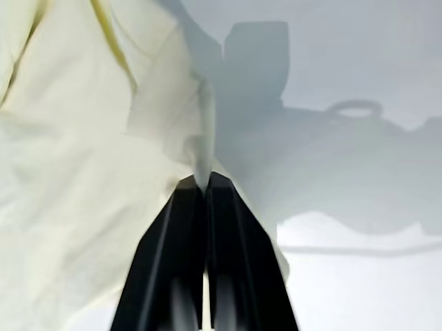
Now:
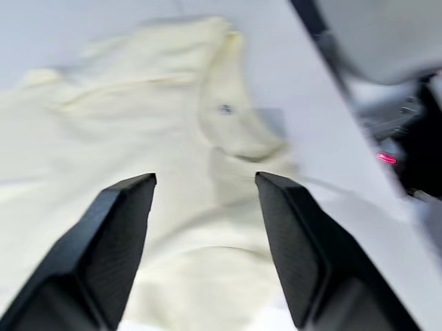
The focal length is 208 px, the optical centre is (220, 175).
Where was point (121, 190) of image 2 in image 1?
on the gripper
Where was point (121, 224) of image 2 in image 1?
on the gripper
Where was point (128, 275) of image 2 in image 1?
on the gripper
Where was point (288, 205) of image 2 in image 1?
on the gripper
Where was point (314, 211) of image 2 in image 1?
on the gripper
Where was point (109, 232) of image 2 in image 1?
on the gripper
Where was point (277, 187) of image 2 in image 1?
on the gripper
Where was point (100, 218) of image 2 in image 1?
on the gripper
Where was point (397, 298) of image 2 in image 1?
on the gripper
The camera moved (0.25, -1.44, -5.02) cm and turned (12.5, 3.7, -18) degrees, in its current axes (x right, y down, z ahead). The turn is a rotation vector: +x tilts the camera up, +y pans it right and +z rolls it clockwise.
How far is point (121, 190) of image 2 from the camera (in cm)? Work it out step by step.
In image 1: it moves with the camera, so can't triangulate
Depth ≈ 7.2 cm
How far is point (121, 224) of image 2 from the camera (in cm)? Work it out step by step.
In image 1: it moves with the camera, so can't triangulate
Depth ≈ 6.7 cm
